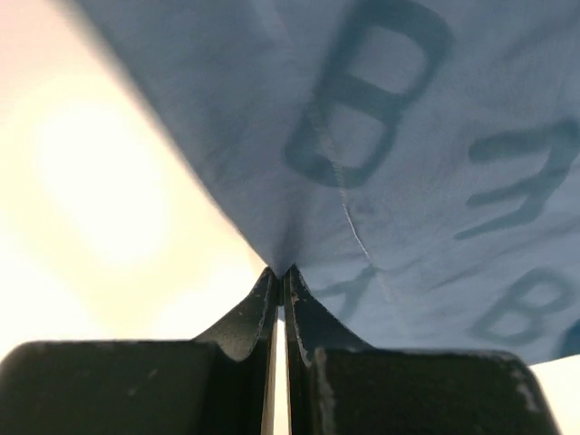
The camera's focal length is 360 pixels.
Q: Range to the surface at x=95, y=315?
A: 18.7 cm
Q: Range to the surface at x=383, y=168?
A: 14.2 cm
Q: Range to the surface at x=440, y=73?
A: 12.4 cm
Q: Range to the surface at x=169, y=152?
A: 13.7 cm
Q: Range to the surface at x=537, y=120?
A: 13.6 cm
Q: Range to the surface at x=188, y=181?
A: 14.4 cm
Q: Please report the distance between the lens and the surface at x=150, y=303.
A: 18.4 cm
